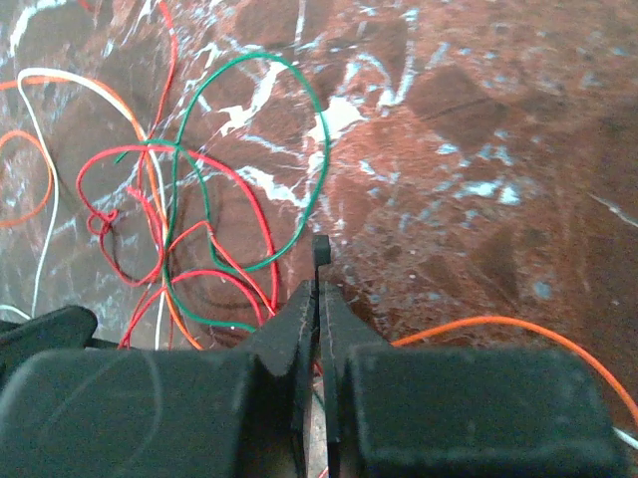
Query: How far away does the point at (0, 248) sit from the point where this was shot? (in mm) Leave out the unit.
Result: 305
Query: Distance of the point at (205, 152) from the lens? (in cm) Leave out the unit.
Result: 18.7
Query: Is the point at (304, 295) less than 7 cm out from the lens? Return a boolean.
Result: false
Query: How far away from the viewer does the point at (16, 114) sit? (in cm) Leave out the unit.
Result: 28.9
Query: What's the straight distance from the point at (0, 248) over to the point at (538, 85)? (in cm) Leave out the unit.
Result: 37.4
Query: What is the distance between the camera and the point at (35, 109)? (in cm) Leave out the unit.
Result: 27.4
